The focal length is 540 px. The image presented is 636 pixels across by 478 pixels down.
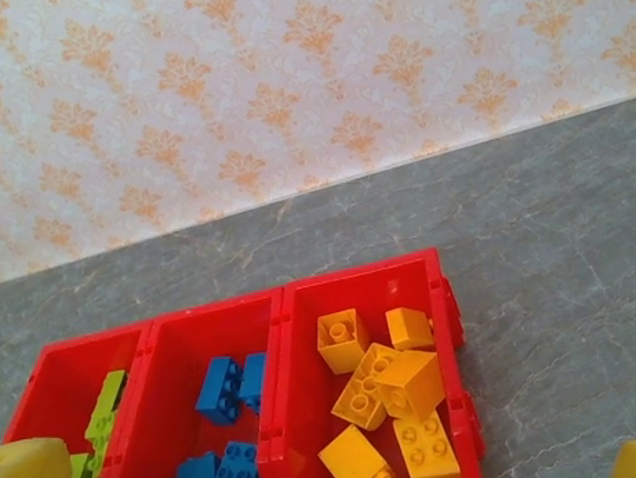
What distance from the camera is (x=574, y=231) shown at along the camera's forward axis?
44.0 centimetres

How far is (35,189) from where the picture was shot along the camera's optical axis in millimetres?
678

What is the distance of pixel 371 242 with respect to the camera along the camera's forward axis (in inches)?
20.74

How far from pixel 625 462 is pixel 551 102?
537 mm

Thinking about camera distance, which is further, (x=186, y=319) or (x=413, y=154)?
(x=413, y=154)

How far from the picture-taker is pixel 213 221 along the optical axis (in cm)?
65.7

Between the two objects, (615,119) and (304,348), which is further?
(615,119)

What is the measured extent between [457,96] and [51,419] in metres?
0.490

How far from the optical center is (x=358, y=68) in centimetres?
54.5

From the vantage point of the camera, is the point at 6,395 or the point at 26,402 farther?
the point at 6,395

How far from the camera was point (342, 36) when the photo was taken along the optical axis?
0.523 meters

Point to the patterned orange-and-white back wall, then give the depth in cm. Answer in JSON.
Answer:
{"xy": [306, 62], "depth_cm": 54.4}

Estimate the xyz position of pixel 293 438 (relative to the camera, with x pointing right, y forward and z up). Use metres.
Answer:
(-0.016, 0.336, -0.126)

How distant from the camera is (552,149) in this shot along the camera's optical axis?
0.513 meters

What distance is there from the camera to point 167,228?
2.266 ft

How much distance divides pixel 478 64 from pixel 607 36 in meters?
0.122

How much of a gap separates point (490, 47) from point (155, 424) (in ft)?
1.477

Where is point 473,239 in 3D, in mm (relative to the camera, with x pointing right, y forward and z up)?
(140, 477, -1)
